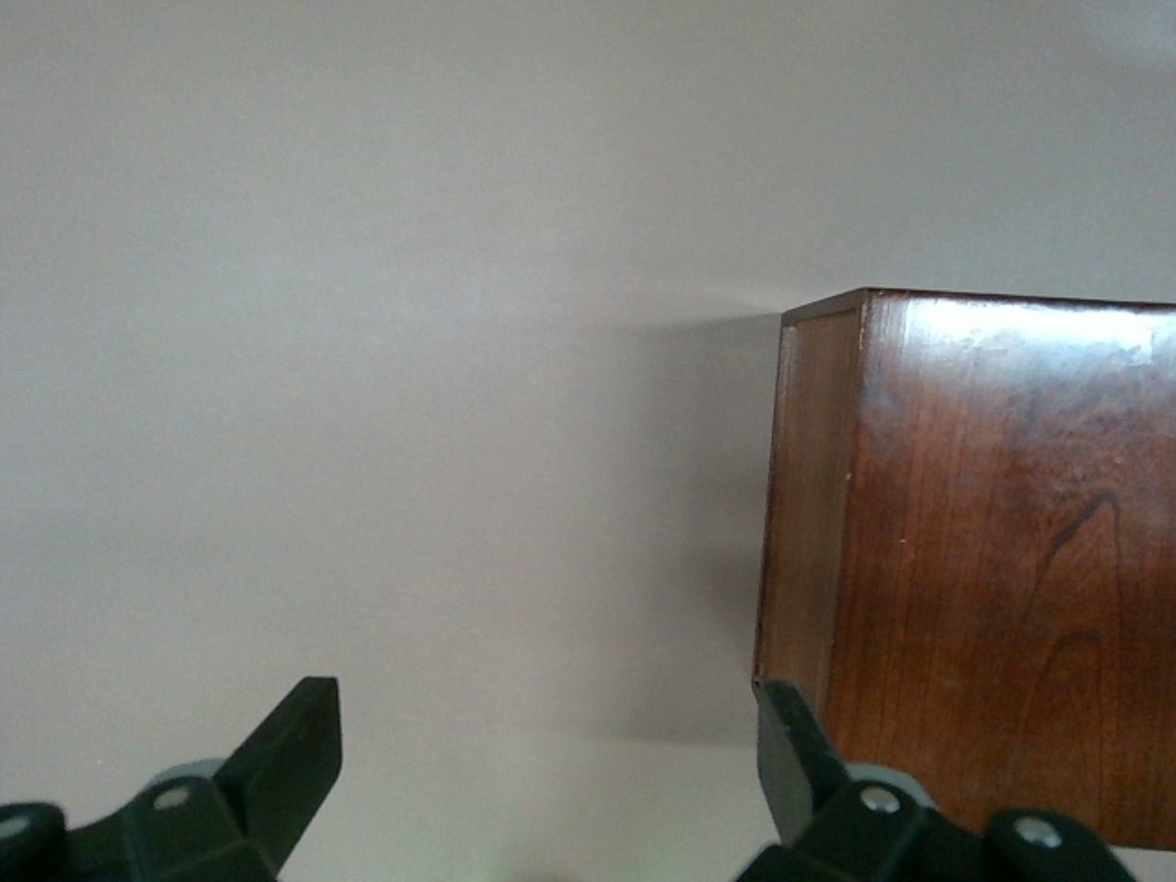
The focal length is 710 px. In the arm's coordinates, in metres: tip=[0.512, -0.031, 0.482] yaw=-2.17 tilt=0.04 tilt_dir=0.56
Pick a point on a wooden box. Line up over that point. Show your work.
Wooden box: pixel (969, 596)
Spot straight below the gripper: (601, 477)
Offset right in the image ≈ 0.233 m
Offset up in the image ≈ -0.054 m
Image right, in the arm's axes = (cos(yaw), sin(yaw)) = (cos(-2.17), sin(-2.17)) = (-0.564, -0.826)
Image up, in the arm's axes = (-sin(yaw), cos(yaw)) = (0.826, -0.564)
Move = offset right × image right + offset up × image up = 0.233 × (-0.564, -0.826) + (-0.054) × (0.826, -0.564) = (-0.176, -0.162) m
Target = tip + move = (0.512, -0.031) + (-0.176, -0.162) = (0.336, -0.193) m
Length of the move = √((-0.176)² + (-0.162)²) = 0.239 m
Already lined up (within 0.02 m)? 0.239 ≥ 0.02, so no
